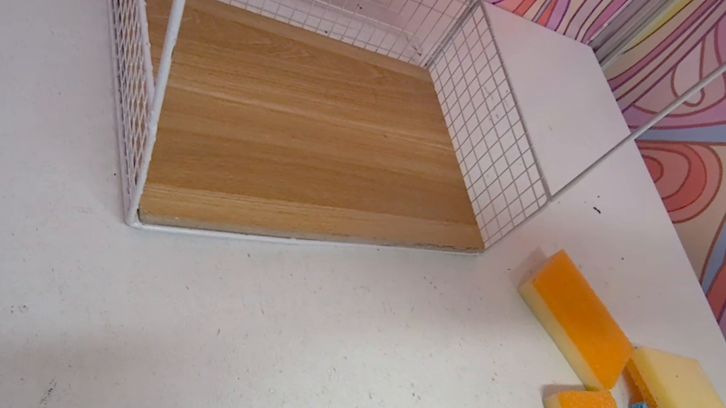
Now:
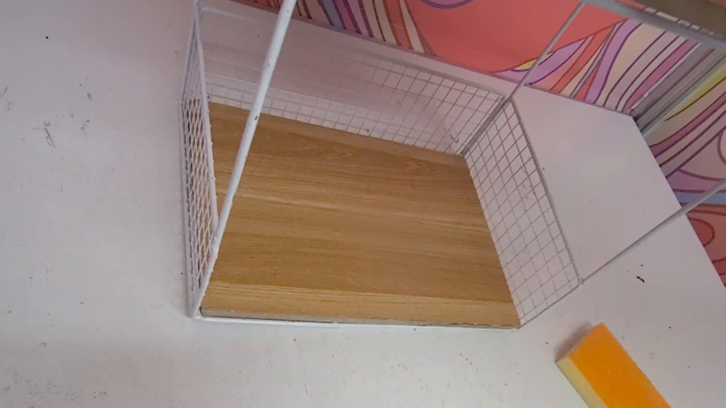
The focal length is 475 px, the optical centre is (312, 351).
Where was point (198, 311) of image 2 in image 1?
[136, 217]
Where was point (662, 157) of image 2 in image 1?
[619, 91]
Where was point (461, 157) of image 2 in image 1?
[425, 69]
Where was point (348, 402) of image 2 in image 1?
[308, 323]
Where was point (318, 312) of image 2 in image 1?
[274, 224]
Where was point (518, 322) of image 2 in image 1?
[482, 245]
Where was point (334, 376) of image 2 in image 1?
[292, 295]
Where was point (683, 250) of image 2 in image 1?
[636, 185]
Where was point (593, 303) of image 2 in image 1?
[553, 231]
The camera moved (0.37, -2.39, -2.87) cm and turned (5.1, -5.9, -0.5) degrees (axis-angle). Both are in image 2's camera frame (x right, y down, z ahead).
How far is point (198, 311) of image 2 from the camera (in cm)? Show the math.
Match in image 1: (136, 217)
Lens distortion: small, but non-square pixels can throw off triangulation
Estimated depth ≈ 32.6 cm
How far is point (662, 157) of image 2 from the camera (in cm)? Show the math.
Match in image 1: (619, 91)
Lens distortion: small, but non-square pixels can throw off triangulation
Estimated depth ≈ 76.8 cm
